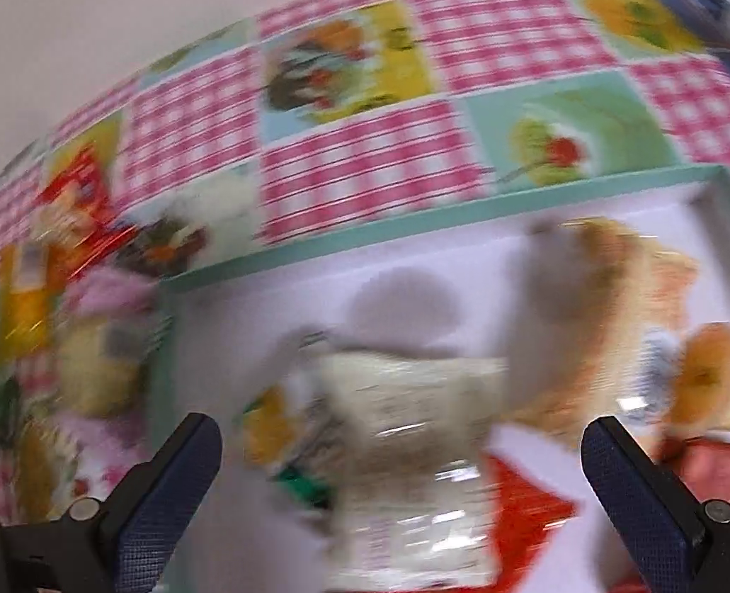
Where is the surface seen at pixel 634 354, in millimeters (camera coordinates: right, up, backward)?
(91, -20, -127)

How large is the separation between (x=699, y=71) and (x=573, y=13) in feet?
0.344

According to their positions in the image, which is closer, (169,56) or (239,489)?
(239,489)

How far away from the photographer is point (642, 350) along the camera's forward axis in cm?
12.7

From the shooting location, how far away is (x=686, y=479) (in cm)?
11.6

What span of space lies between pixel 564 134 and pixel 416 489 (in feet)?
0.649

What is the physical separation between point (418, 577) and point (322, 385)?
3.19 inches

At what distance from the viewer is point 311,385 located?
166 millimetres

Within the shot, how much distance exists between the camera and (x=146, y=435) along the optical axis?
0.181 meters

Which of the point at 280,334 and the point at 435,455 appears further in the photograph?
the point at 280,334

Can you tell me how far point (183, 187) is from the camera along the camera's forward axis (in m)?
0.270

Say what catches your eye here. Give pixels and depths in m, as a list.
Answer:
- tray (393,229): 0.190 m

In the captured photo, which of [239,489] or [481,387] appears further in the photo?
[239,489]

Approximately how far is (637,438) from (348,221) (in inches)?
6.70

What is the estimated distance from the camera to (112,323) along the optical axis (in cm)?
18.3

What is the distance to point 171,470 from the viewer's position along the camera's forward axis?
8.2 centimetres

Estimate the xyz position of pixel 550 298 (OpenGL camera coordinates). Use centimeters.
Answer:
(8.2, -0.1, -18.2)

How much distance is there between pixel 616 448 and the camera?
0.081m
